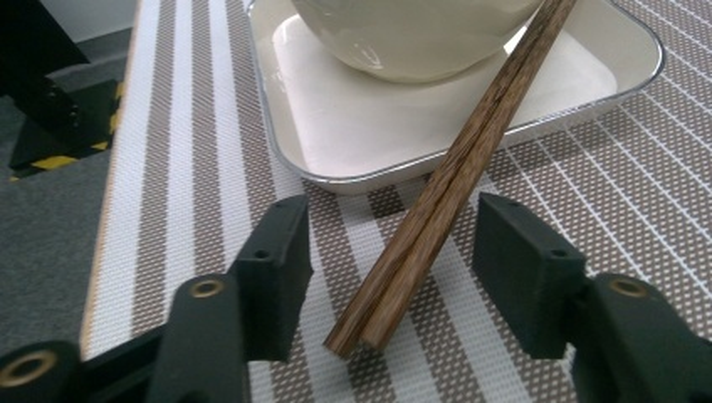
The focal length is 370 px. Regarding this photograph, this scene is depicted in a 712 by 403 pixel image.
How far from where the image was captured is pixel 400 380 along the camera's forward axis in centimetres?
10.3

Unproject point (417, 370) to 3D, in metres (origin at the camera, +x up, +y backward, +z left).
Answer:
(-0.048, -0.104, -0.017)

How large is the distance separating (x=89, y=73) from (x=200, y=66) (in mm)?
1495

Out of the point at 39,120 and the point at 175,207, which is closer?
the point at 175,207

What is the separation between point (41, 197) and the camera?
101.1cm

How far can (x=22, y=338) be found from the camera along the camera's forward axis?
31.00 inches

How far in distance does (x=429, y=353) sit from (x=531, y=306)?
44mm

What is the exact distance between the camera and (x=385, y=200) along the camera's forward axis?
0.14 meters

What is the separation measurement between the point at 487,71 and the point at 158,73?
175 mm

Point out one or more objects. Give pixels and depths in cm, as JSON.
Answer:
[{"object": "striped placemat", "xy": [193, 126], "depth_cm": 17.4}, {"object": "cream bowl", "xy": [412, 32], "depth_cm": 12.3}, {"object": "white tray", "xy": [336, 126], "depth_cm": 15.7}]

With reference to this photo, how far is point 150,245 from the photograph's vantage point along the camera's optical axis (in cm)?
13.9

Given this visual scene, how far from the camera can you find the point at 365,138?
0.496 feet

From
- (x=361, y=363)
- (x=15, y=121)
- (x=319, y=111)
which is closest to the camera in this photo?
(x=361, y=363)

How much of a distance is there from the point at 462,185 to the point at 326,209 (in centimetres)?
5.9

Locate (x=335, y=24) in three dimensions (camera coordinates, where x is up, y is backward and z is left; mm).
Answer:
(63, -130, 8)

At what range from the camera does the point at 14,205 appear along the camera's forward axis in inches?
39.67

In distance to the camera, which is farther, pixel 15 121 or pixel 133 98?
pixel 15 121

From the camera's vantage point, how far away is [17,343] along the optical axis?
30.79 inches
